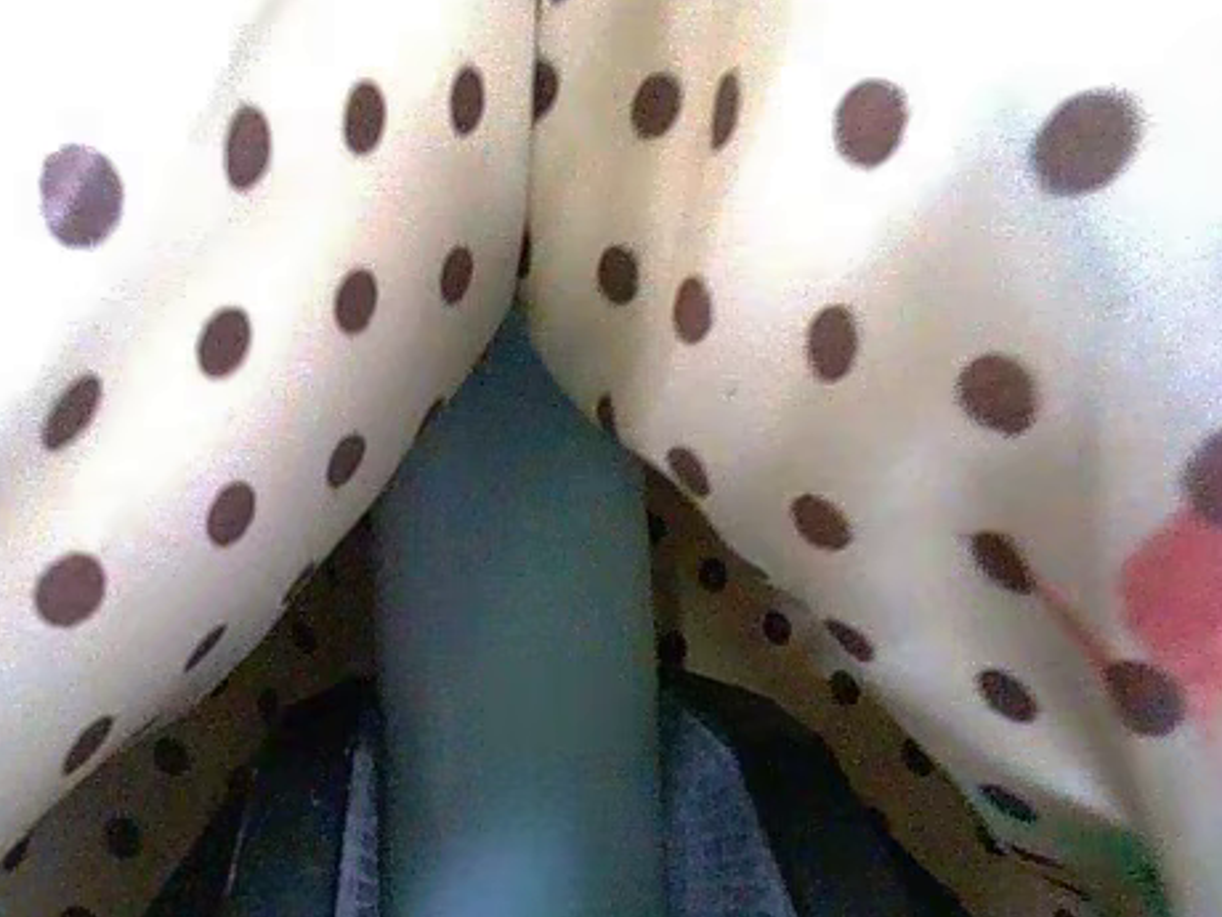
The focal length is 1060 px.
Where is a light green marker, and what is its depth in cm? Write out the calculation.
Location: (514, 780)
Edges: (384, 789), (657, 782)
Size in the image = sqrt((657 - 384)^2 + (789 - 782)^2) = 273 px
Actual size ≈ 2.3 cm
Distance from the camera = focal length * actual size / size in the image = 1060 * 2.3 / 273 = 8.9 cm
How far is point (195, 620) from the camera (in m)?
0.07
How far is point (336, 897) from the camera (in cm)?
6.6
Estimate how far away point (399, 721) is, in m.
0.09
